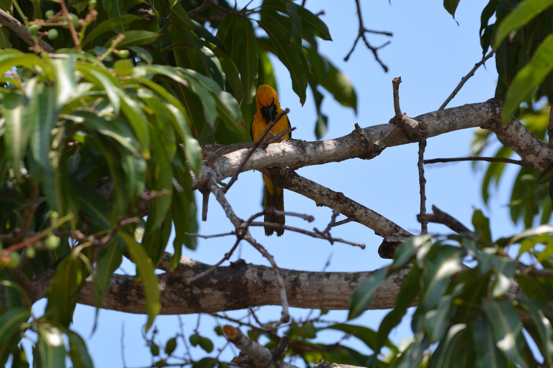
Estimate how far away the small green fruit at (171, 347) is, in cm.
1087.8
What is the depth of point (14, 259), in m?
9.778
